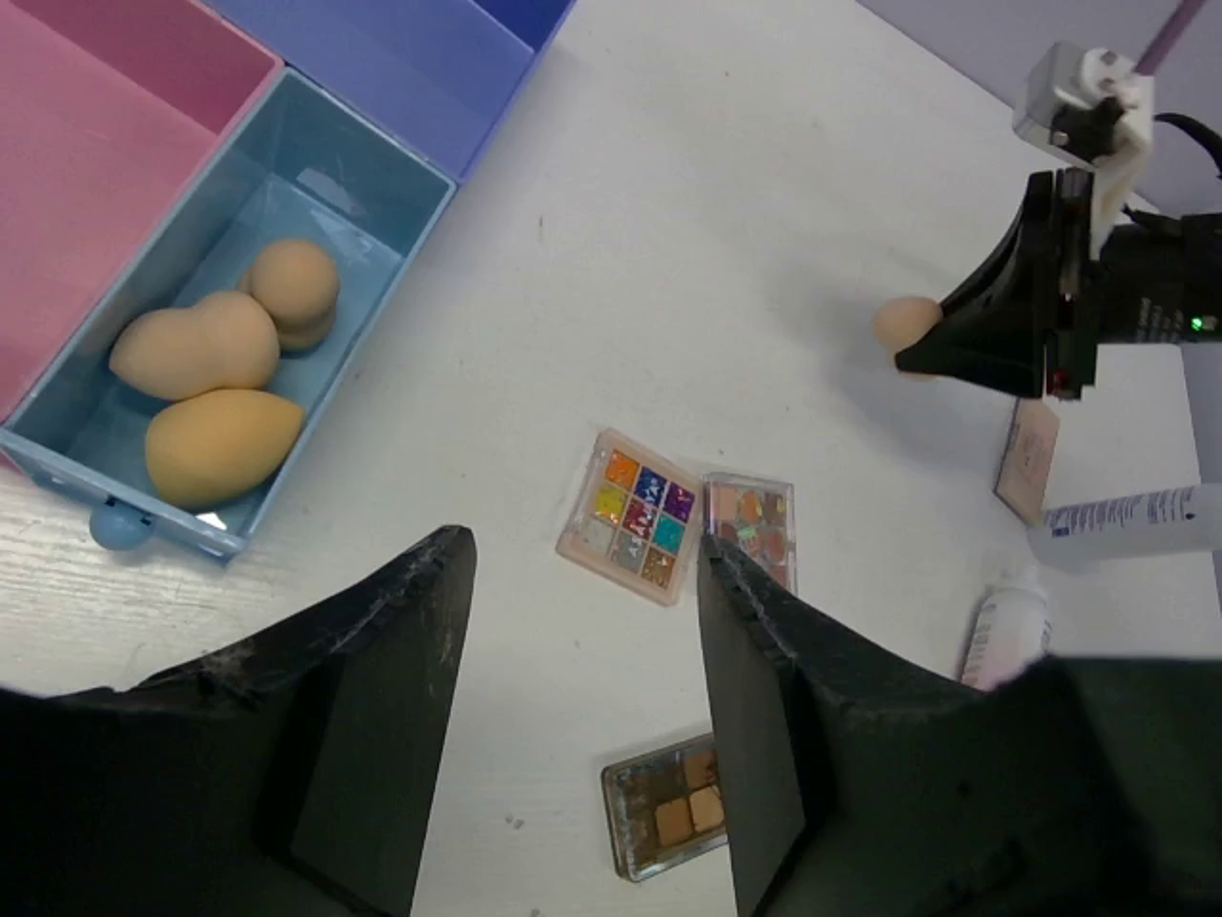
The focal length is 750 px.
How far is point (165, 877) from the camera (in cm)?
5.6
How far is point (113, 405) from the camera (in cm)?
28.5
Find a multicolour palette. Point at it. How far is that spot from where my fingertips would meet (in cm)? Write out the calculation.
Where the fingertips would meet: at (580, 549), depth: about 14.9 cm
Multicolour palette: at (631, 530), depth: about 39.1 cm
Ahead = object depth - fingertip depth = 39.1 - 14.9 = 24.2 cm
Right of the fingertips: about 1.7 cm
Down from the fingertips: about 1.7 cm
Distance = sqrt(ahead^2 + right^2 + down^2) = sqrt(24.2^2 + 1.7^2 + 1.7^2) = 24.3 cm
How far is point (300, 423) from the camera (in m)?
0.288
